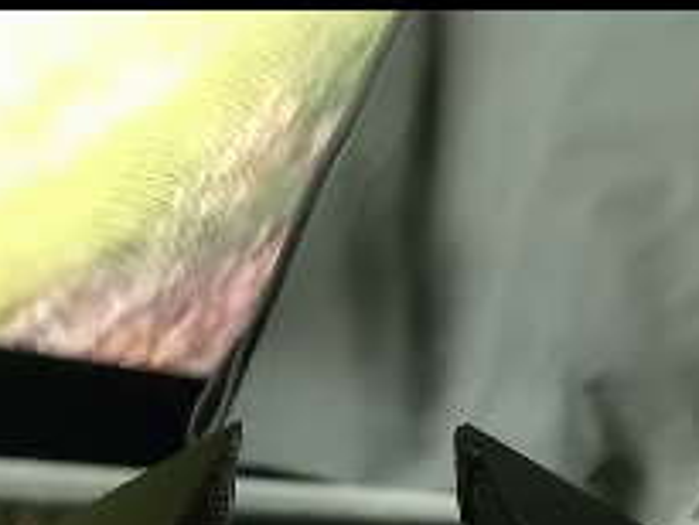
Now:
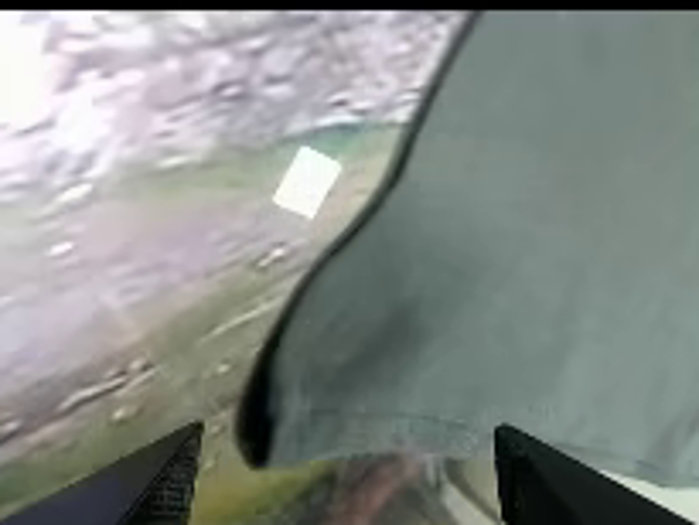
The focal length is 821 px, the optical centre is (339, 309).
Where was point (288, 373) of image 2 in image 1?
moved
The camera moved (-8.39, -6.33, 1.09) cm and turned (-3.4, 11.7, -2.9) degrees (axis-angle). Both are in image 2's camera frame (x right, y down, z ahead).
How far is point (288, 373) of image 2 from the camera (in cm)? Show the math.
In image 1: it moved, so can't triangulate
Depth by eye ≈ 19.6 cm
